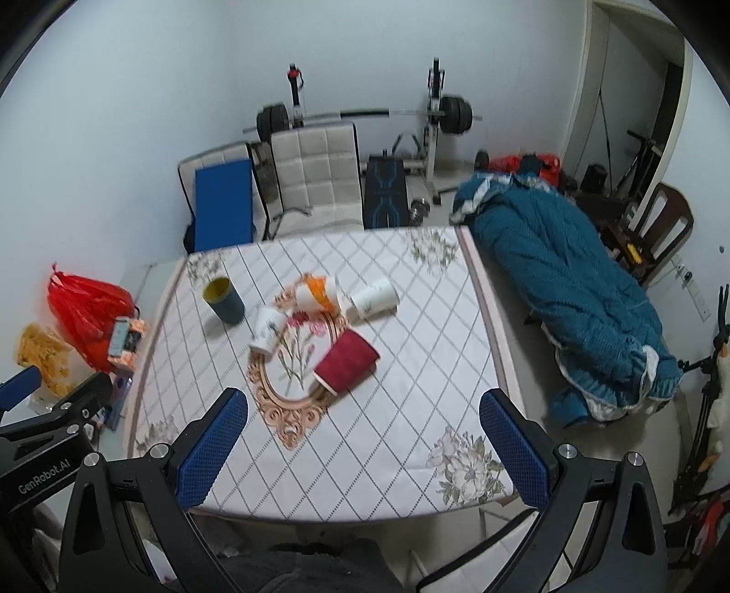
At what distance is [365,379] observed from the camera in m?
0.51

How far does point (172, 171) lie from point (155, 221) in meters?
0.28

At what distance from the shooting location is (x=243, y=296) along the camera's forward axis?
64.3 centimetres

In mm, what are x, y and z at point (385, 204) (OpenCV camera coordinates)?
(142, -669, 1706)

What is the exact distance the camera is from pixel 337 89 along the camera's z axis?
160.1 centimetres

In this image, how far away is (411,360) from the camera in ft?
1.74

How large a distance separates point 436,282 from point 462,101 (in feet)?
5.43

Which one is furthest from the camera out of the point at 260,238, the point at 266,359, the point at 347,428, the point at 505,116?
the point at 505,116

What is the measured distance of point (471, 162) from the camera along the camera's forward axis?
2.19 metres

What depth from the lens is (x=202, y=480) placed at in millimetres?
67

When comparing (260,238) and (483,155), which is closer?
(260,238)

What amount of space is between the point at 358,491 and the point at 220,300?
0.46 m

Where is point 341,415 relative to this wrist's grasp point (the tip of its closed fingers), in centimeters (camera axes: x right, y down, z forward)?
(-4.0, 15.4, 34.7)

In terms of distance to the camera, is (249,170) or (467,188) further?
(467,188)

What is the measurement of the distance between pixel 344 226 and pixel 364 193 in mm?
698

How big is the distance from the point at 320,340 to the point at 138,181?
102.0 centimetres

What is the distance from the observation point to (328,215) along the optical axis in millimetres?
1272

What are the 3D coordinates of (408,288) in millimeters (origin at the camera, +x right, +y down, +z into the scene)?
(102, -47, 628)

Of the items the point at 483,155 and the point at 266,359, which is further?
the point at 483,155

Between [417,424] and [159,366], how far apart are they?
23.60 inches

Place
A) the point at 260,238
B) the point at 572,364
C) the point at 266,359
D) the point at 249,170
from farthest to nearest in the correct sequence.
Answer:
the point at 260,238 > the point at 249,170 > the point at 572,364 > the point at 266,359

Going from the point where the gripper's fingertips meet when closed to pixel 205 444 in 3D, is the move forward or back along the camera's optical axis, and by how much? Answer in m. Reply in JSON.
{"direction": "back", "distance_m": 0.056}

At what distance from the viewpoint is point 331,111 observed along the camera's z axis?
5.750 feet

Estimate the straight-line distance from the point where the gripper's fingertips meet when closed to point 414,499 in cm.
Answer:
38.5

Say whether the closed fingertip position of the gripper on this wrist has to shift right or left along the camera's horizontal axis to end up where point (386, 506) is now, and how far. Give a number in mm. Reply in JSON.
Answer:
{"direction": "right", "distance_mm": 38}

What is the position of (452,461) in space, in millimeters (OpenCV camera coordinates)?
(154, 263, 413)

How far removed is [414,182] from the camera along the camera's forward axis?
84.62 inches
